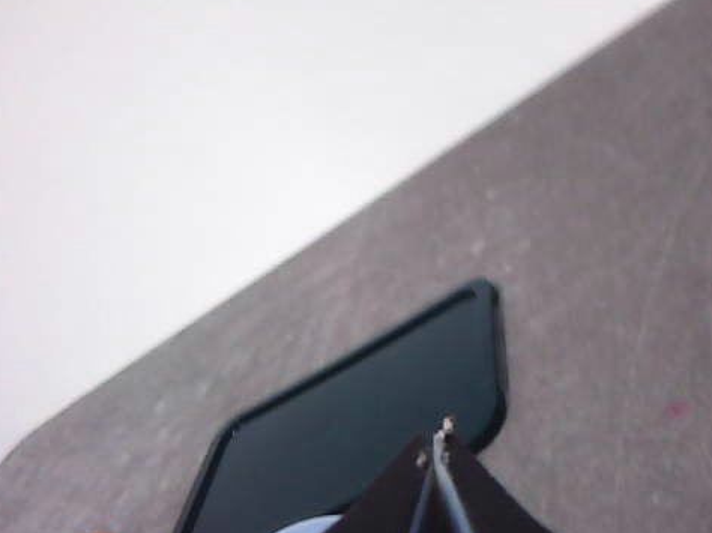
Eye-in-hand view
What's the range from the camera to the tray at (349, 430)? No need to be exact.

Around 17 inches.

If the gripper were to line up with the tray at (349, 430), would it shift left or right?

I'd say left.

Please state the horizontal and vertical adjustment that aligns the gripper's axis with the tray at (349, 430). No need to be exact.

It's 2 inches to the left and 6 inches down in the gripper's frame.

